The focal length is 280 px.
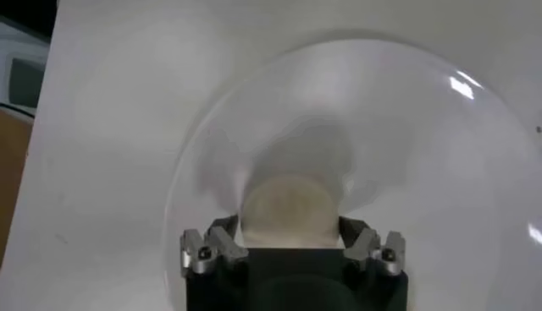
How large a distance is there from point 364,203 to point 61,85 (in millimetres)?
285

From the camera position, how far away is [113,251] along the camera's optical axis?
0.23 metres

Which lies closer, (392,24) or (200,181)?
(200,181)

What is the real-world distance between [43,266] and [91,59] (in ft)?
0.60

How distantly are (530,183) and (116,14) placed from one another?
396 millimetres

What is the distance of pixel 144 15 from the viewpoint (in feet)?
0.81

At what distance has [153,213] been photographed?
239 mm

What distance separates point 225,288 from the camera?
133 mm

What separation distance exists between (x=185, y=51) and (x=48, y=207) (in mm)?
179

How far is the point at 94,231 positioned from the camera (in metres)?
0.23

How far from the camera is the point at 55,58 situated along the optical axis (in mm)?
242

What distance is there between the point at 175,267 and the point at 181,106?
0.445ft

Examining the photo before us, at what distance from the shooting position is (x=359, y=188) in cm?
24.3

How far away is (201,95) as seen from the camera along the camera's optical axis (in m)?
0.25

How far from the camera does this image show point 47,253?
233mm

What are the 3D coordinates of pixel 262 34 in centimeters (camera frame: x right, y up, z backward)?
(-1.1, 11.1, -25.0)

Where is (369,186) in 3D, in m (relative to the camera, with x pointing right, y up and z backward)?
(0.084, -0.026, -0.244)

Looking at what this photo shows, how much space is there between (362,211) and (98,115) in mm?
246

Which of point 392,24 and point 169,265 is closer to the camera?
point 169,265

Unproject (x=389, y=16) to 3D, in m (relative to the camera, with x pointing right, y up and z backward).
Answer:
(0.107, 0.130, -0.255)
